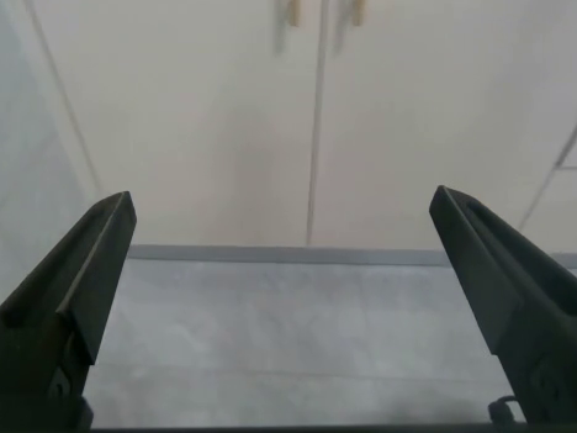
Query: Which sits closer to the camera, the spot at pixel (8, 120) or the spot at pixel (63, 114), in this frame?
[A] the spot at pixel (8, 120)
[B] the spot at pixel (63, 114)
Result: A
Query: depth of the spot at pixel (146, 402)
[A] 685 millimeters
[B] 1314 millimeters
[C] 187 millimeters
[D] 358 millimeters
Result: A
Query: Is distance camera to the spot at pixel (417, 363) smaller than 400 millimeters?
[A] Yes
[B] No
Result: B
Query: the camera and the spot at pixel (263, 254) more than 400 millimeters apart?
[A] No
[B] Yes
Result: B
